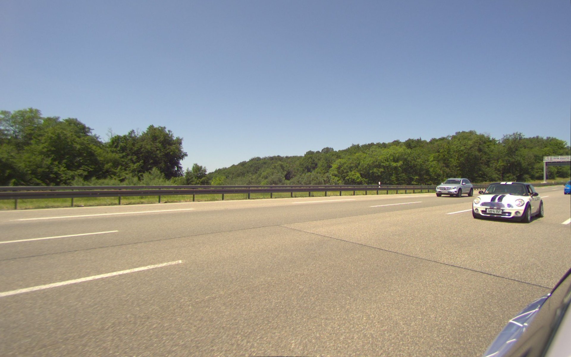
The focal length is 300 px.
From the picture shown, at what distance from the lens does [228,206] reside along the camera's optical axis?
14179mm

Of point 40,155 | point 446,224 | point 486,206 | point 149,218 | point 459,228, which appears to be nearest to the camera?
point 459,228

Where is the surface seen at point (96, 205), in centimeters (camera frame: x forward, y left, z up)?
(1452, 909, -142)

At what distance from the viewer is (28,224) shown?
858 centimetres

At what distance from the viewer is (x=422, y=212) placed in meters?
12.8

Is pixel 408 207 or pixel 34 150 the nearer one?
pixel 408 207

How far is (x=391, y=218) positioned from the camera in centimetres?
1070

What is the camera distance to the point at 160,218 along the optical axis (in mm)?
10115

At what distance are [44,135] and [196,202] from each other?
71958 millimetres

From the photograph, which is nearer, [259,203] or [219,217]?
[219,217]

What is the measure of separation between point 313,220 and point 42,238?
7.22 meters

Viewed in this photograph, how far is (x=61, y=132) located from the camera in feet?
230

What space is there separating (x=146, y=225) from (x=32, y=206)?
904 cm

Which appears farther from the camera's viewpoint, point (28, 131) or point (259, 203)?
point (28, 131)

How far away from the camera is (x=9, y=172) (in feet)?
192

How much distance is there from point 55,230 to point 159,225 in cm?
253

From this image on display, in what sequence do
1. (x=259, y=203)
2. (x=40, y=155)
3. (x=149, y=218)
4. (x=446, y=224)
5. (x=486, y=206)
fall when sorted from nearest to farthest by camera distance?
(x=446, y=224)
(x=149, y=218)
(x=486, y=206)
(x=259, y=203)
(x=40, y=155)

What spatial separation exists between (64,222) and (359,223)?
905 cm

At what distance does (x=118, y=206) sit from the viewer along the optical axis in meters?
14.1

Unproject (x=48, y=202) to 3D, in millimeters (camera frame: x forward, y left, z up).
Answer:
(15607, 12348, -1383)

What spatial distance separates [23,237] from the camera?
6829mm

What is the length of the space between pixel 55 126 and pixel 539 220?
9262 centimetres

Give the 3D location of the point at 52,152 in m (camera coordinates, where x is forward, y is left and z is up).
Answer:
(68.81, 53.33, 5.07)
